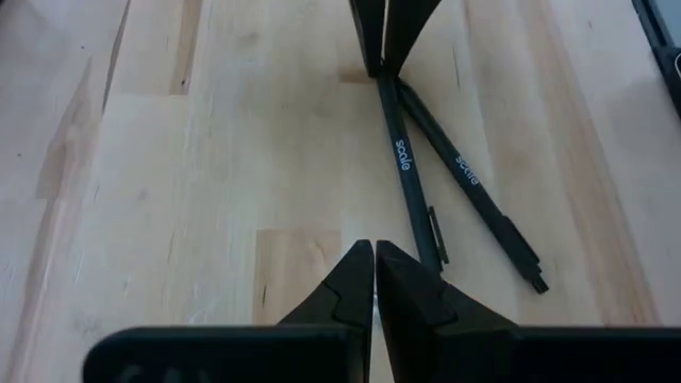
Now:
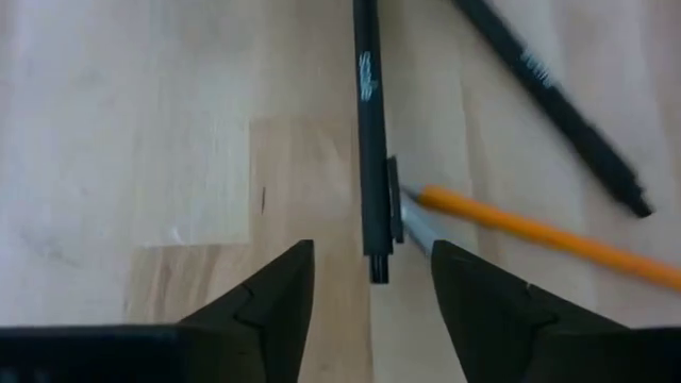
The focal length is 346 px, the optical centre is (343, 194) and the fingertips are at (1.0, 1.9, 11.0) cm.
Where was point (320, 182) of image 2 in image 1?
[310, 282]
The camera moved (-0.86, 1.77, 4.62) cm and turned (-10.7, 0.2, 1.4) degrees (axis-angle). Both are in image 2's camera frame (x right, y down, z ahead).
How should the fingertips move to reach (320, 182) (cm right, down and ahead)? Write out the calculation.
Match in image 1: (310, 282)
Lens distortion: small
Corrected for the turn = (310, 282) rotated by (10.7, -0.2, -1.4) degrees = (311, 216)
Parallax in y = 216 − 182 = 34 px
Pixels from centre = 216 − 194 = 22 px
Depth = (focal length × move down − pixels from centre × move ahead) / parallax = (346 × 1.77 − 22 × 4.62) / 34 = (612.42 − 101.64) / 34 = 510.78 / 34 = 15.0 cm
Right of the camera = (x − centre x) × depth / focal length = (320 − 343) × 15.0 / 346 = -1.0 cm
Down from the camera = (y − centre y) × depth / focal length = (182 − 194) × 15.0 / 346 = -0.5 cm
Offset = (right, down, depth) − fingertips = (-1.0, -0.5, 15.0) − (1.0, 1.9, 11.0) = (-2.0, -2.4, 4.0) cm
Is that point where the fingertips would close? no
